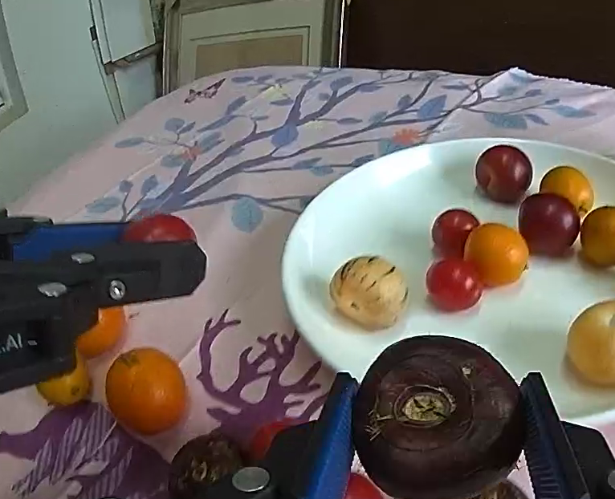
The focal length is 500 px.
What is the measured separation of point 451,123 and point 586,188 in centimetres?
19.3

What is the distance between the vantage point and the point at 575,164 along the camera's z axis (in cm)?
32.1

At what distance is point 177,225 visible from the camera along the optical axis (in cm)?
17.1

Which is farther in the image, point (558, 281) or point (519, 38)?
point (519, 38)

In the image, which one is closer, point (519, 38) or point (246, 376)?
point (246, 376)

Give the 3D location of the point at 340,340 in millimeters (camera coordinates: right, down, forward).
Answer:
(16, 46, 248)

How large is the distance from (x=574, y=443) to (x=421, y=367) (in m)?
0.040

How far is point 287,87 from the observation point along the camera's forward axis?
607mm

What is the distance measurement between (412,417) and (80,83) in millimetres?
1512

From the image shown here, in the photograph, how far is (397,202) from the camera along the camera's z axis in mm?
342

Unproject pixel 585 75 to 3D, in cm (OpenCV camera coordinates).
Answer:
(59.2, -40.0, 92.0)

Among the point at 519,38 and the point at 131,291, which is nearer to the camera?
the point at 131,291

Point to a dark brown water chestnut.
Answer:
[438, 418]

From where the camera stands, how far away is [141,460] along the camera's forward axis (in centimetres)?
23.1

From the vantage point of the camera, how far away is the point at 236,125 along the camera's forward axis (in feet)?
1.774

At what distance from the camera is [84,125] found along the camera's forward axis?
1.374 m

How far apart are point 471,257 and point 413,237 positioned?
0.067 m

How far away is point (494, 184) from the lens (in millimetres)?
320
